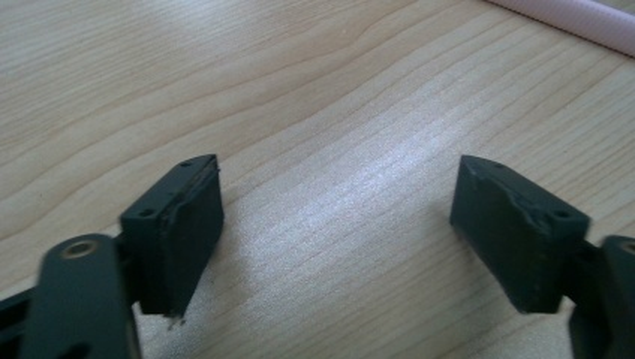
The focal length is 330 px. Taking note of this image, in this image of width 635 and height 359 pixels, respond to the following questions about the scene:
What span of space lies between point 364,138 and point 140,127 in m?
0.082

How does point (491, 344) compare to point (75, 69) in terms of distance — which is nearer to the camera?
point (491, 344)

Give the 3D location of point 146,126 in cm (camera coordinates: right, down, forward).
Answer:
(-6.3, -2.0, 11.9)

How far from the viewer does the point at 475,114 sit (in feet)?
0.405

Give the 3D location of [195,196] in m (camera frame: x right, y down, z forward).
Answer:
(-0.028, 0.004, 0.075)

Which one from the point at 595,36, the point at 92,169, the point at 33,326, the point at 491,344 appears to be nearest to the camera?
the point at 33,326

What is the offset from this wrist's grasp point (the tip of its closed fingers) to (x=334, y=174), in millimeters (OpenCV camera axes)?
(-4, -4, 1)

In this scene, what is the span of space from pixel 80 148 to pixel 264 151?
2.60 inches

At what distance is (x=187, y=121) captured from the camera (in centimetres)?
12.0

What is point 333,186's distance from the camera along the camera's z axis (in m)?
0.110

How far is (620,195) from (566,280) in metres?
0.073

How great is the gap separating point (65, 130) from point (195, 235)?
8.3cm

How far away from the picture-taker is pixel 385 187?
0.363 feet

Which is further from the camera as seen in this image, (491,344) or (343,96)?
(343,96)

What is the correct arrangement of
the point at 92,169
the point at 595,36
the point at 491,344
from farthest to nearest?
the point at 595,36 → the point at 92,169 → the point at 491,344

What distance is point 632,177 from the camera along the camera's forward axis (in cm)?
11.4

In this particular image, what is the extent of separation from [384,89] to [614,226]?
0.091 m

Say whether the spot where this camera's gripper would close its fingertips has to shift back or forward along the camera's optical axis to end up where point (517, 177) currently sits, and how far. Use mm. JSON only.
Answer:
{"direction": "back", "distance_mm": 33}

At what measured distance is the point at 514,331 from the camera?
0.306 ft

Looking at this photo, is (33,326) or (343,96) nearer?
(33,326)

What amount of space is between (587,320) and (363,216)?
60 millimetres

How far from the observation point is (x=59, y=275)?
2.18 inches

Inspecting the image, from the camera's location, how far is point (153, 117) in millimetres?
121

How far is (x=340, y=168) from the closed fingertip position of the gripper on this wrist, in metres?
0.006

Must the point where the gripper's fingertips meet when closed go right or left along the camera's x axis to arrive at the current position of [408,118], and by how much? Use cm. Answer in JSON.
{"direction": "right", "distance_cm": 2.4}

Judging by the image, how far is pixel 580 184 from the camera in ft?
0.368

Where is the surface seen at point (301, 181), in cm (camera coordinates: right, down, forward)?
(-0.5, 0.1, 11.1)
